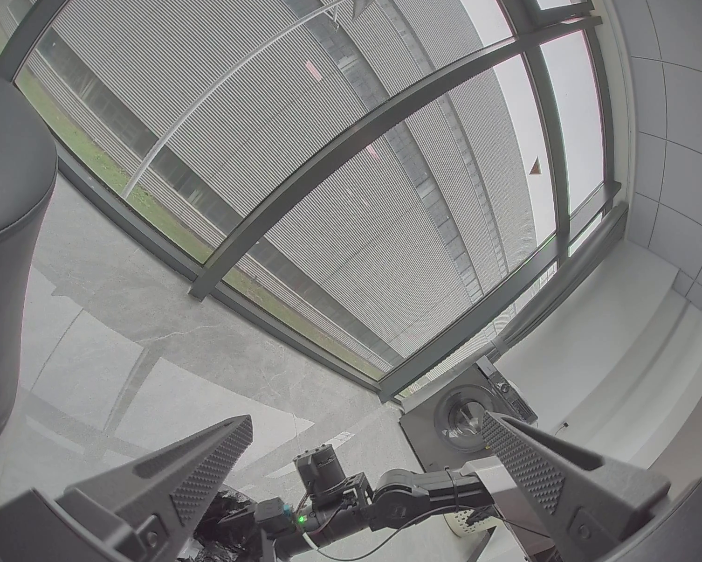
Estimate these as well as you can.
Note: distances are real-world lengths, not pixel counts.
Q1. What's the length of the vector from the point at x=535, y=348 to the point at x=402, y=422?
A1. 1.27 m

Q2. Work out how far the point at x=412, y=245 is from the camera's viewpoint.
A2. 1.24 m

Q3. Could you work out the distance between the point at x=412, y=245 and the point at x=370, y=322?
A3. 0.53 m

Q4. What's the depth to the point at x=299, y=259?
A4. 1.10 m

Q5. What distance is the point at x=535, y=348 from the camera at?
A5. 1.65 m

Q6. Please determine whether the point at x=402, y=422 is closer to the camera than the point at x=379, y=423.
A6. No

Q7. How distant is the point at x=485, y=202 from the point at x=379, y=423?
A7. 1.50 m

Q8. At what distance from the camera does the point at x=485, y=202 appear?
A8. 1.23 m

